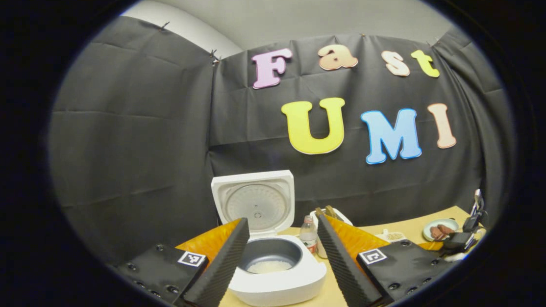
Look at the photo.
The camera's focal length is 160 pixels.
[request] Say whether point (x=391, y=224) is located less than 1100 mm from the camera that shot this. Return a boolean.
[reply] true
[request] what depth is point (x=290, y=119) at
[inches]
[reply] roughly 33.6 in
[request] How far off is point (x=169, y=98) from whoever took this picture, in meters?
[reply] roughly 0.702 m
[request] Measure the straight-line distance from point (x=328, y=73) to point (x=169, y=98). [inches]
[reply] roughly 37.5 in
